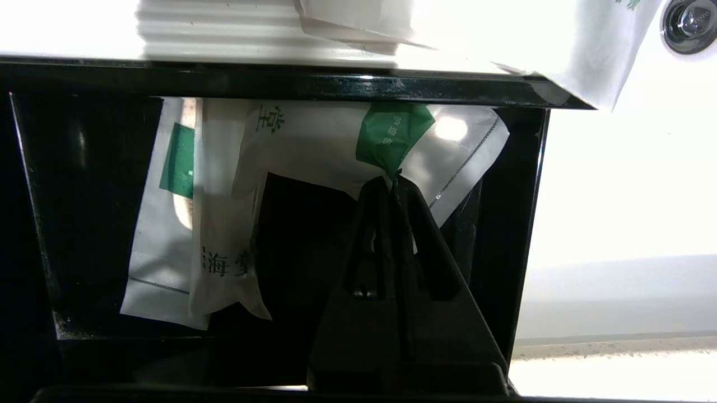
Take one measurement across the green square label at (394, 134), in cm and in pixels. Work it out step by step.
True size: about 2.0 cm
Endpoints: (365, 116), (413, 146)
Size in pixels = sqrt((413 - 365)^2 + (146 - 116)^2) = 57 px
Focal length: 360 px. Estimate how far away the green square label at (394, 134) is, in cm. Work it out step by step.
Depth = focal length * true size / size in pixels = 360 * 2.0 / 57 = 12.6 cm
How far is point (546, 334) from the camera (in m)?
0.24
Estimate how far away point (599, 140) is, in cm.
33.5
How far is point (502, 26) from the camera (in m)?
0.10
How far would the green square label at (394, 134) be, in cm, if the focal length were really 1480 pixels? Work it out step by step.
Depth = focal length * true size / size in pixels = 1480 * 2.0 / 57 = 51.9 cm
